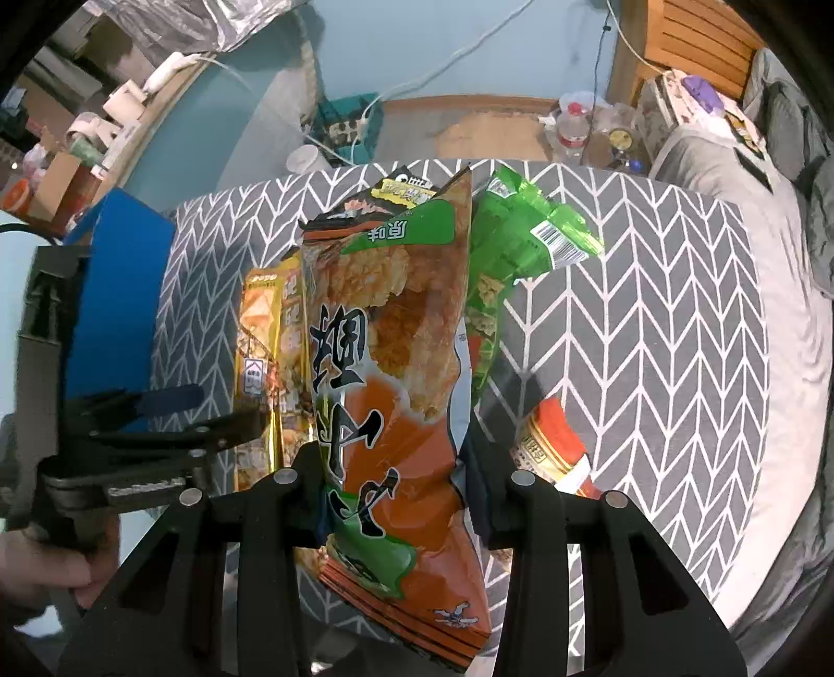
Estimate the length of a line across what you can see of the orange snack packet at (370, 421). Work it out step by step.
True size ~ 3.9 cm
Edge pixels: (316, 424), (468, 417)
Apparent size = sqrt((468 - 316)**2 + (424 - 417)**2) = 152 px
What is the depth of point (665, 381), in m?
0.16
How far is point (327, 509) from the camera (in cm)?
7.1
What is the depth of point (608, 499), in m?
0.06
